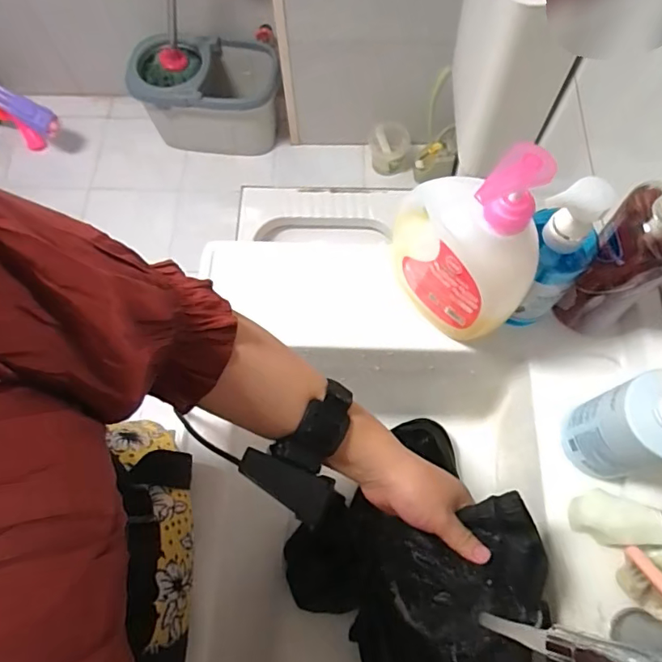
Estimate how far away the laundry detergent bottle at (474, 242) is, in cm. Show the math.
Endpoints: (538, 145), (454, 339)
True size ≈ 18.8 cm
Size in the image = √((538 − 454)² + (339 − 145)²) = 211 px
Focal length ≈ 500 px
Depth = focal length × true size ÷ size in the image = 500 × 18.8 ÷ 211 = 44.5 cm
